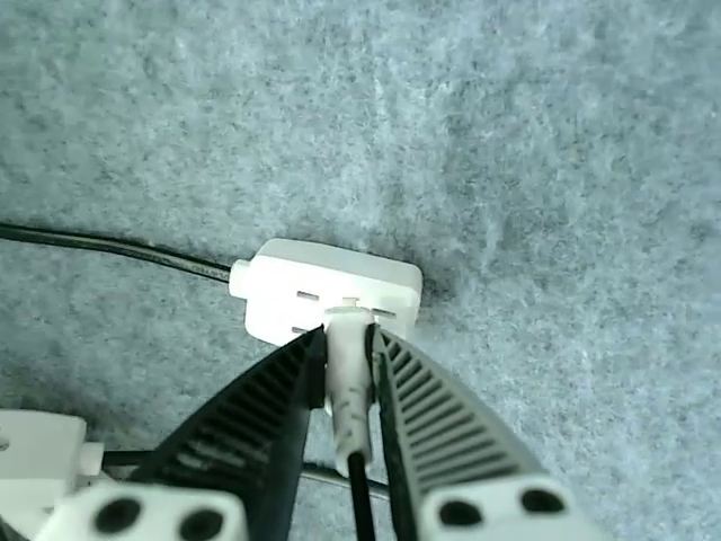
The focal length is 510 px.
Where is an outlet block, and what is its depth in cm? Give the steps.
Position in the image: (328, 287)
Endpoints: (230, 292), (420, 292)
Apparent span = 420 - 230 = 190 px
Real span ~ 6.0 cm
Distance = focal length * real span / apparent span = 510 * 6.0 / 190 = 16.1 cm
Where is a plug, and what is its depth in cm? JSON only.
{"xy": [350, 373], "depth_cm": 12.5}
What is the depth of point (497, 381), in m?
0.169
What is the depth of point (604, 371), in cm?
16.0
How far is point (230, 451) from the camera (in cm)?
8.9
